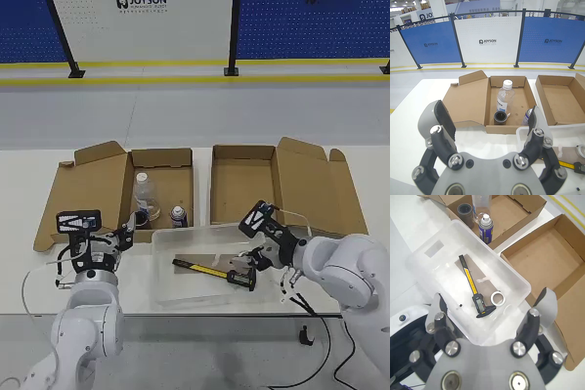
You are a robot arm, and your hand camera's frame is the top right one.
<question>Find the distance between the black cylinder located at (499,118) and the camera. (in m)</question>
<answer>0.353 m from the camera.</answer>
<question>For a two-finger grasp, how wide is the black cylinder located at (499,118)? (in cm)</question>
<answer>Maybe 5.0 cm.</answer>
